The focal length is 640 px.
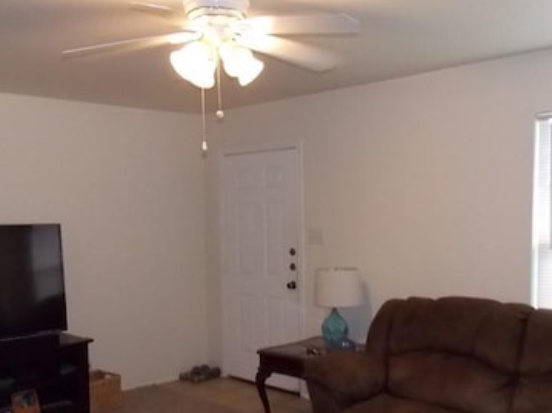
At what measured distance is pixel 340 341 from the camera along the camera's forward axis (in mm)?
4377

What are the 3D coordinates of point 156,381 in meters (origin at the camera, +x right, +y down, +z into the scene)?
(-1.07, 1.56, 5.54)

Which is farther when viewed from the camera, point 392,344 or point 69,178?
point 69,178

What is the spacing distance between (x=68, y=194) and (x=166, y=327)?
148cm

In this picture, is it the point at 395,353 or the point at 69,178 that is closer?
the point at 395,353

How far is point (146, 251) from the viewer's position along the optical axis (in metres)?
5.54

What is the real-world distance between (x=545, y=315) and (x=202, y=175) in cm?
344

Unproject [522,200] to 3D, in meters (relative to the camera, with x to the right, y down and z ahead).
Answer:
(1.47, -0.03, 3.85)

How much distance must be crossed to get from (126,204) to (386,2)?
127 inches

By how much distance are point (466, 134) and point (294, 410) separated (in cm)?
236

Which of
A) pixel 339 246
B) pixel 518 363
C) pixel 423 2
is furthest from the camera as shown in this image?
pixel 339 246

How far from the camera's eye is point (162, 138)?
18.6 feet

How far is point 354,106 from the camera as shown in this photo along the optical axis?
15.6ft

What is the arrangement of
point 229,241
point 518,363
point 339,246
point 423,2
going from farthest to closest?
point 229,241, point 339,246, point 518,363, point 423,2

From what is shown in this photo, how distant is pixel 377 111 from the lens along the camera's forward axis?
4.61 meters

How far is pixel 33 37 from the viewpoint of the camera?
3.27m

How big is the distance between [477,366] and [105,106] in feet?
11.5

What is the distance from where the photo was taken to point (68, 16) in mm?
2924

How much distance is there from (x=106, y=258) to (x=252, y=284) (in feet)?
4.13

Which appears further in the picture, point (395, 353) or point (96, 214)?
point (96, 214)

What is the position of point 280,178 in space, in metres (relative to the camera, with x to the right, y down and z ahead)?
(0.04, -0.22, 5.30)

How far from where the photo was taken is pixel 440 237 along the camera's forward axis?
4.24m

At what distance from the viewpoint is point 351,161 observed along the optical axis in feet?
15.7
